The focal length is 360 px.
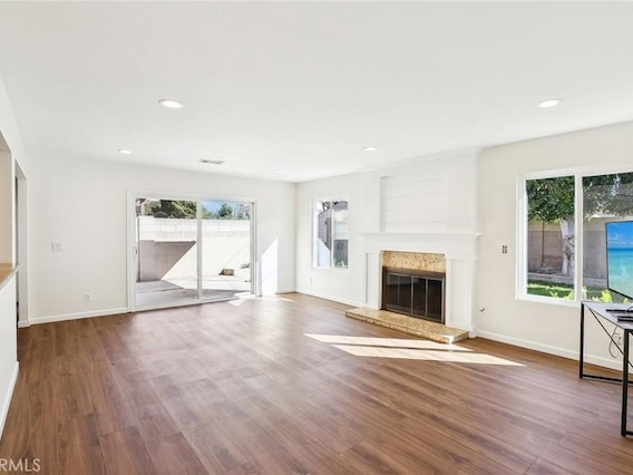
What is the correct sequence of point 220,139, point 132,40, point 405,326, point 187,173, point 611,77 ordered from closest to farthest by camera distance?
point 132,40 → point 611,77 → point 220,139 → point 405,326 → point 187,173

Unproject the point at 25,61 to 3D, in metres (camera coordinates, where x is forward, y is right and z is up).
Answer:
(2.24, -1.87, 1.13)

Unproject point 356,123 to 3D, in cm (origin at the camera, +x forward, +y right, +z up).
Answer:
(357, 39, 113)

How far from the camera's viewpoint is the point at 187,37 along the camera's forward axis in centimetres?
198

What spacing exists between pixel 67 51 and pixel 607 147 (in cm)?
469

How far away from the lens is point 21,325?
4846 millimetres

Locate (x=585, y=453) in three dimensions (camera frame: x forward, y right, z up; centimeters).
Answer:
(228, 167, -134)

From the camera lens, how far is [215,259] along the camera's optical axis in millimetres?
6880

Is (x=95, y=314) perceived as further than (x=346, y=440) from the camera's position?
Yes

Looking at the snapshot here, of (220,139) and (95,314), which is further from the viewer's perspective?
(95,314)

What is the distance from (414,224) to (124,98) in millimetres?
4146

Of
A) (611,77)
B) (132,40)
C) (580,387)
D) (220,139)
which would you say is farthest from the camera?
(220,139)

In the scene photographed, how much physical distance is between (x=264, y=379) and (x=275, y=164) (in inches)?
136

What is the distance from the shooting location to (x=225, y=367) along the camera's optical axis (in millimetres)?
3569

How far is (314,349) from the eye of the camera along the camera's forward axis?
4.14 meters

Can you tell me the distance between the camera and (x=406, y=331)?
492 cm

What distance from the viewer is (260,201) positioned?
7388 millimetres

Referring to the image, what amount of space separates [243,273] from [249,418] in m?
4.90

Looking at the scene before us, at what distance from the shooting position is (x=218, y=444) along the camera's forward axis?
7.54 ft

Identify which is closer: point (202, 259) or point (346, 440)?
point (346, 440)

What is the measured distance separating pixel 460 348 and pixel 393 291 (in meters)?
1.70

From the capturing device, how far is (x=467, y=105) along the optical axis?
3079 millimetres

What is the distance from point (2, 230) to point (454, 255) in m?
4.92
